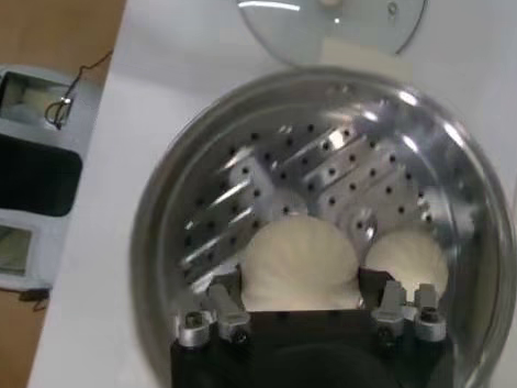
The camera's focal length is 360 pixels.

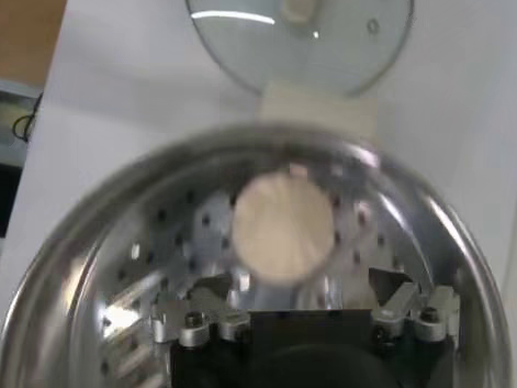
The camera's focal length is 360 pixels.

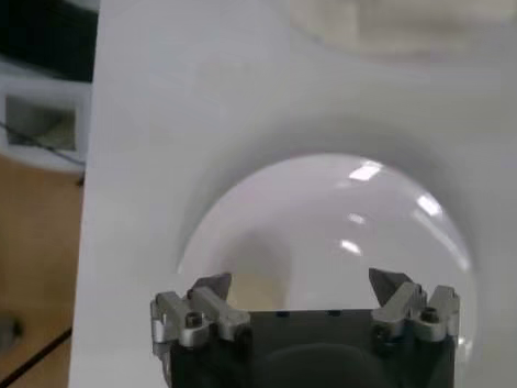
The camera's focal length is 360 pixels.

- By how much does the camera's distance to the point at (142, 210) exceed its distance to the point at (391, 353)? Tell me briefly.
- 260 millimeters farther.
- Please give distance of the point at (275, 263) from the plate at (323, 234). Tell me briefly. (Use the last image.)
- My estimate is 59 millimeters.
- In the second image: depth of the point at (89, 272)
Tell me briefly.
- About 254 millimeters.
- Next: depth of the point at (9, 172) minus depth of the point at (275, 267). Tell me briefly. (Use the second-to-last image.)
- About 611 millimeters.
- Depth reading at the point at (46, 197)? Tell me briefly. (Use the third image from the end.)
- It's about 930 millimeters away.
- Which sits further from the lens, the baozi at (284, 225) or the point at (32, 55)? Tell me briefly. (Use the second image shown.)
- Farther: the point at (32, 55)
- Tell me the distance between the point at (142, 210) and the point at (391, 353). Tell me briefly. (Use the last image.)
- About 317 millimeters, straight-line.
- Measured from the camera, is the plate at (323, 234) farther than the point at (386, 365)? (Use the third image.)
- yes
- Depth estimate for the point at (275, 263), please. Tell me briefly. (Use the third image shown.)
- The point at (275, 263) sits about 388 millimeters away.
